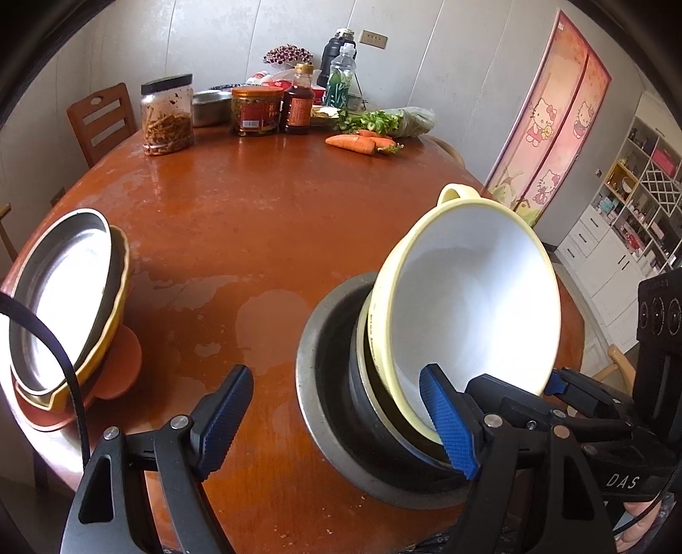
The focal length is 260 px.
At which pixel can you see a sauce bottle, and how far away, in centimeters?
[298,102], 38.5 centimeters

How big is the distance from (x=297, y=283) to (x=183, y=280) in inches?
3.69

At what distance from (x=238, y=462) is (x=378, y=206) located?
304 millimetres

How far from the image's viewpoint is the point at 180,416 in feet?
0.229

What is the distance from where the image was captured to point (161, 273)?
18.2 cm

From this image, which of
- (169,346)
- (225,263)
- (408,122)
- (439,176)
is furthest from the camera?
(408,122)

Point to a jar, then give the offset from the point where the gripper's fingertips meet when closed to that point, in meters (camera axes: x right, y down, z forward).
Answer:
(167, 115), offset (-0.272, -0.326, 0.141)

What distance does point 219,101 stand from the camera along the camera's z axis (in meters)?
0.378

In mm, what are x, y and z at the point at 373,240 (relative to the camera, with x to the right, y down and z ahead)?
(36, -59, 263)

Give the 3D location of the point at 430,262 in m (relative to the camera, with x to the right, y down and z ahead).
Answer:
(0.047, -0.018, 0.126)

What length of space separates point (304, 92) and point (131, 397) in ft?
1.725

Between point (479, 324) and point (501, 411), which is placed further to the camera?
point (479, 324)

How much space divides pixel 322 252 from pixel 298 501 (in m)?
0.198

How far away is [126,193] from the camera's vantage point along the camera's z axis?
241mm

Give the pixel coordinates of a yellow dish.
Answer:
[121, 289]

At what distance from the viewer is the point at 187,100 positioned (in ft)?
0.932

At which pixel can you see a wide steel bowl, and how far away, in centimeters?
(307, 409), 10.5 centimeters

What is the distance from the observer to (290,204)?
27.5cm

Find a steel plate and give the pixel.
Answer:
[64,298]

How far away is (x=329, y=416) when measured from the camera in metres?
0.106

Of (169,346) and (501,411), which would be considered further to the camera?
(169,346)

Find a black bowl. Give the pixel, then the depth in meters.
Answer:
(366,409), 0.097 meters

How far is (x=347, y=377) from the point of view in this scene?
121 mm
